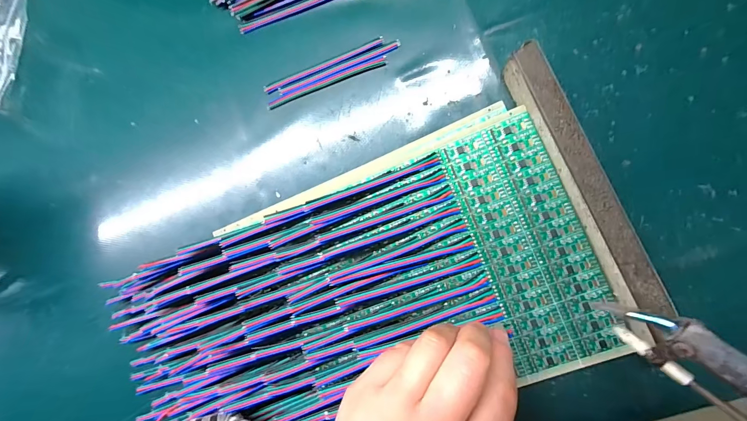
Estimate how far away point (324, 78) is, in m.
0.25
